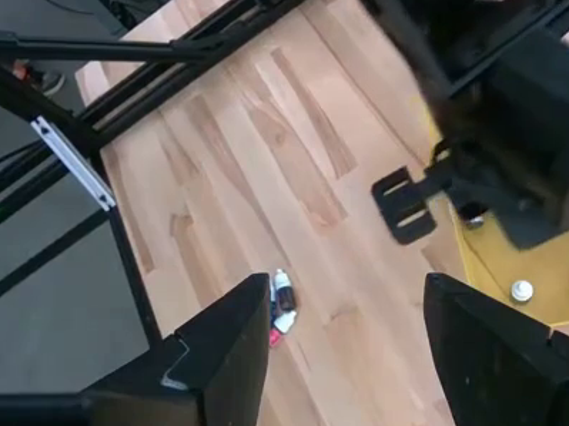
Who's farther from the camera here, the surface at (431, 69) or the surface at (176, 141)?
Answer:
surface at (176, 141)
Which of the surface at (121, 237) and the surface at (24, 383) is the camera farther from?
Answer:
surface at (24, 383)
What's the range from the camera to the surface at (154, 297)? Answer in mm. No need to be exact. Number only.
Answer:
603
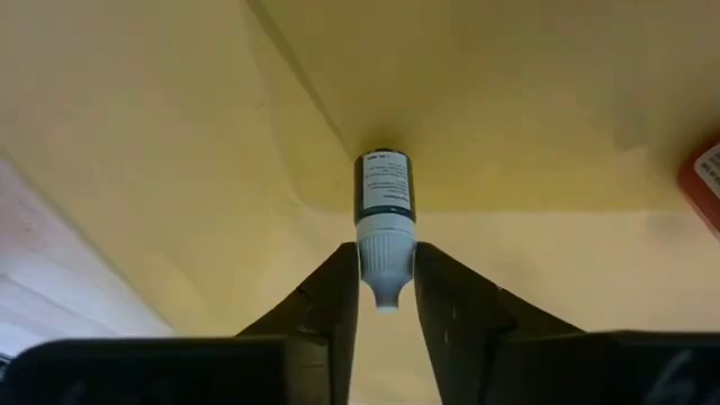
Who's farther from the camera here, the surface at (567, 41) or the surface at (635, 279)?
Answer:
surface at (635, 279)
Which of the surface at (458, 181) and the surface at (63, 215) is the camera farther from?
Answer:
surface at (63, 215)
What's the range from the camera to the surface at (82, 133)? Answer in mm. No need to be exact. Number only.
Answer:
129
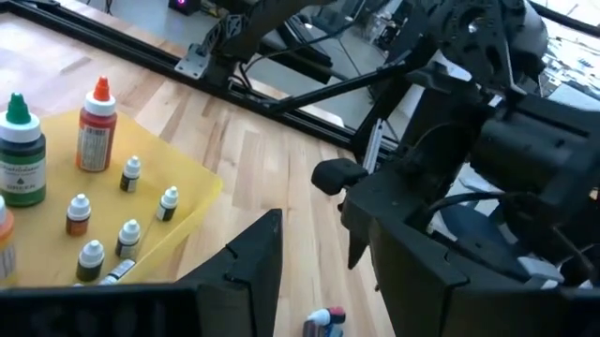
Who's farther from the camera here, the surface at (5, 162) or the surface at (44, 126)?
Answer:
surface at (44, 126)
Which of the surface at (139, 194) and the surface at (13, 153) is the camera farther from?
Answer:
surface at (139, 194)
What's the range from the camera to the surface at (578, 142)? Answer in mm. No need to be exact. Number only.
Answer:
183
